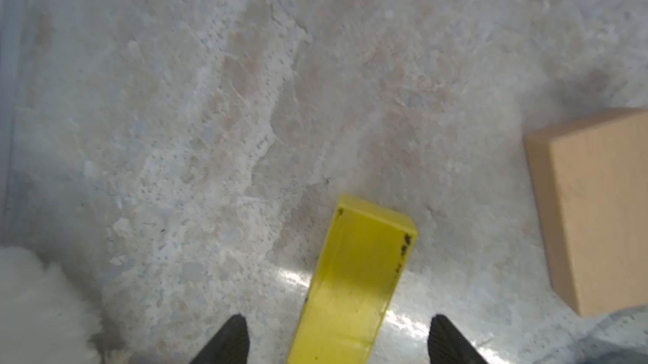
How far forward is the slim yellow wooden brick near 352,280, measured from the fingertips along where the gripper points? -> 0.8 centimeters
